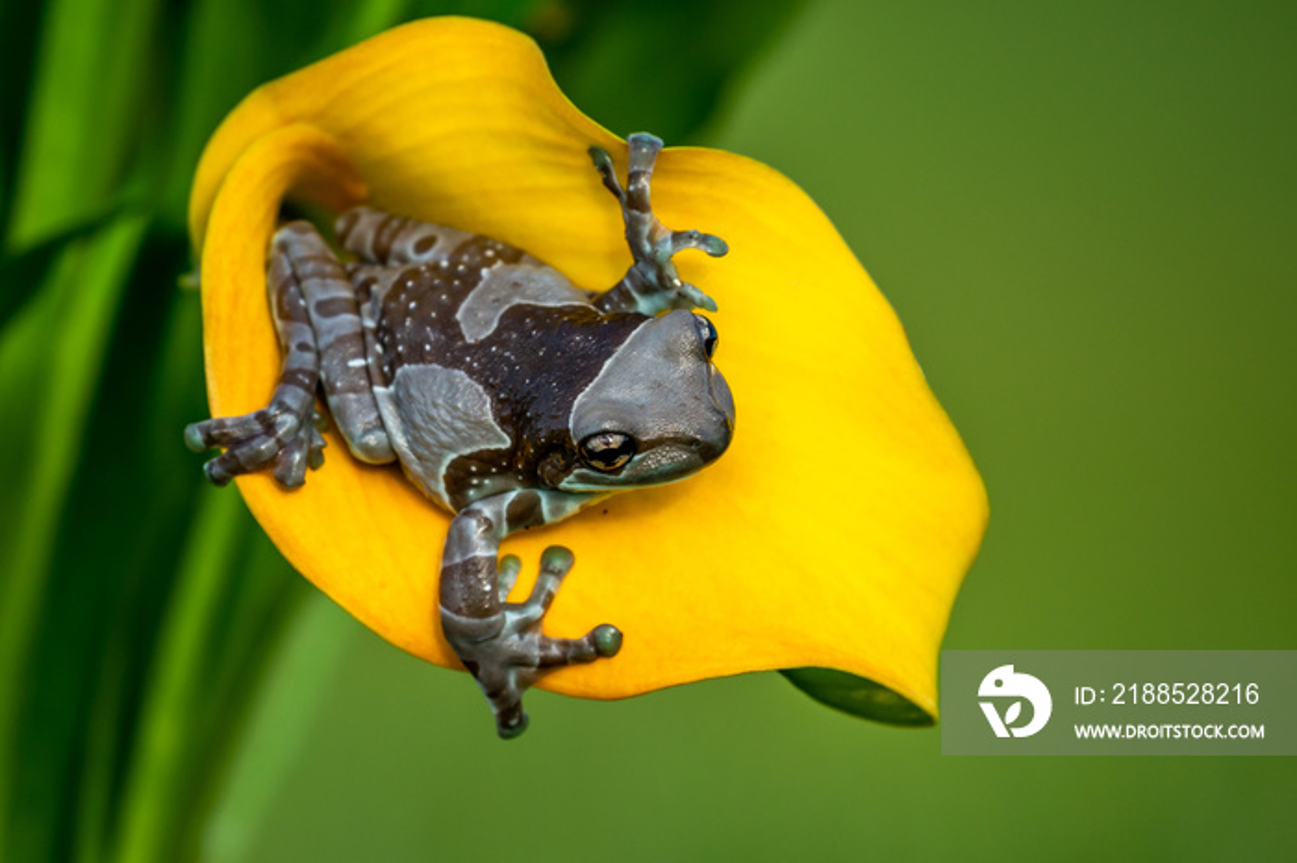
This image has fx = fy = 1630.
How far are the frog located at x=491, y=400 and the calla lily located at x=792, y=358 from each other, in mm? Answer in JSON. -> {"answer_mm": 36}
How wide does the calla lily located at x=792, y=358 measure, in mm? Answer in JSON. -> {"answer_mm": 61}
What is the depth value of the frog located at x=491, y=400, in mm? Answer in JSON. -> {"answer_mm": 183}
Estimate the distance from the camera to the calla lily located at x=792, y=358. Report lengths in mm. Answer in JSON. -> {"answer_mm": 167}
